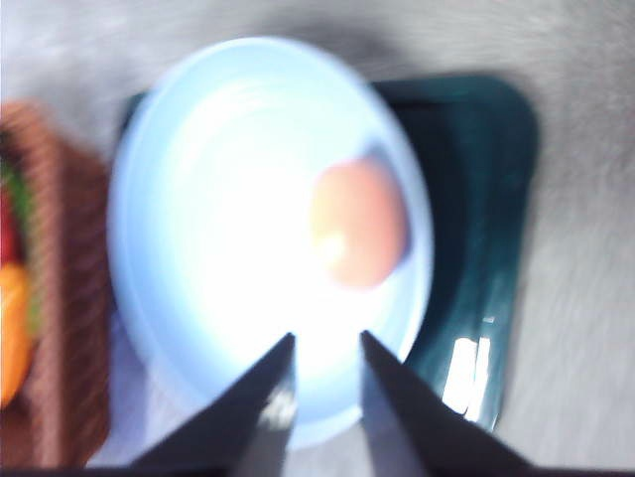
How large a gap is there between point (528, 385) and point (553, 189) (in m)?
0.079

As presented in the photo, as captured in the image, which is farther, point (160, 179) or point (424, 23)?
point (160, 179)

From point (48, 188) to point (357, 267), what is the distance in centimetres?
20.5

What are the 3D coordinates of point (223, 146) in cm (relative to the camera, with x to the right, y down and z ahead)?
(-5.7, -5.0, 24.9)

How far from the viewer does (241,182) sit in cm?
24.8

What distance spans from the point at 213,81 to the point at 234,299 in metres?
0.119

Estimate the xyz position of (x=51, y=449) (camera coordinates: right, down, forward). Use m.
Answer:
(-0.175, 0.135, 0.285)

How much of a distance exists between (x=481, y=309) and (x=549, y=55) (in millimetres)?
101

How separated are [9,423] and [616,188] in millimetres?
471

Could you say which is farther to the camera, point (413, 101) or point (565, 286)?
point (413, 101)

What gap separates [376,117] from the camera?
172 millimetres

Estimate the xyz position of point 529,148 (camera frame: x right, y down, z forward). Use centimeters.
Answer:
(7.6, -3.3, 16.9)

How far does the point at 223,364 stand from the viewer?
0.260 meters

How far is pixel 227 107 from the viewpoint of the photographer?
0.239 m

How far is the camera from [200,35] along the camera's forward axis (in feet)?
0.878

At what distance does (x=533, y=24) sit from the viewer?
170mm

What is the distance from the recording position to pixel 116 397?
345mm

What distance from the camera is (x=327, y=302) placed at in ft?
0.736

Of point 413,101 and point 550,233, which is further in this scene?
point 413,101

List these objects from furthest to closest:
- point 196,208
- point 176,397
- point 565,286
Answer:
1. point 176,397
2. point 196,208
3. point 565,286

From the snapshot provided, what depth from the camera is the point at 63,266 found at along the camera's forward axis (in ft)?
0.947

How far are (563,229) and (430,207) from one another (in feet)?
0.170

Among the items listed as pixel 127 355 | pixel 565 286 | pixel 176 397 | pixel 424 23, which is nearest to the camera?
pixel 565 286
